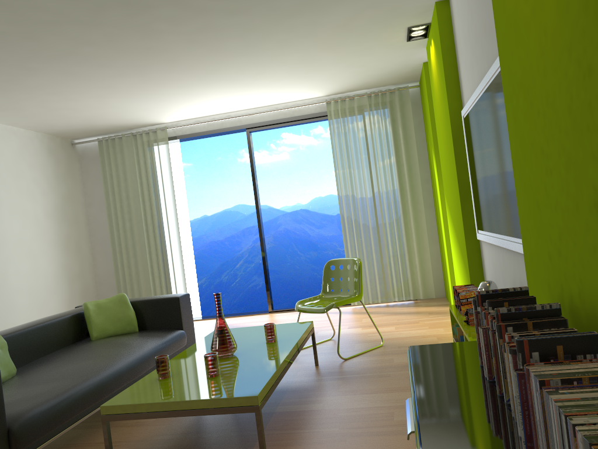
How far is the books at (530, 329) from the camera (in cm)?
133.7
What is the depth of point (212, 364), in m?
2.804
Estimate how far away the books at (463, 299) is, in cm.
356.9
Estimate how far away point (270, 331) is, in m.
3.474
